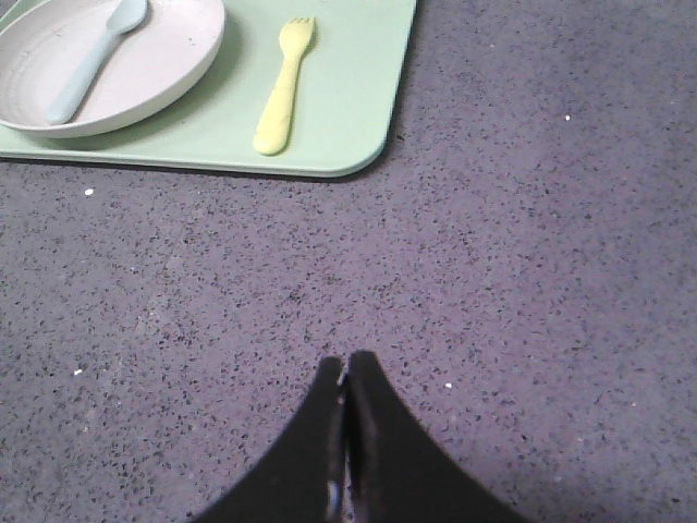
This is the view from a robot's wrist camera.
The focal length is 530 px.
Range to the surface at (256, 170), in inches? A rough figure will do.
Roughly 13 inches
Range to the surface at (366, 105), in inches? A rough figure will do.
Roughly 15 inches
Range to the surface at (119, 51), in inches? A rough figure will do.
Roughly 17 inches
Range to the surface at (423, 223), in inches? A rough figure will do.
Roughly 12 inches
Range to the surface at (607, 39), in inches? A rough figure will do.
Roughly 15 inches
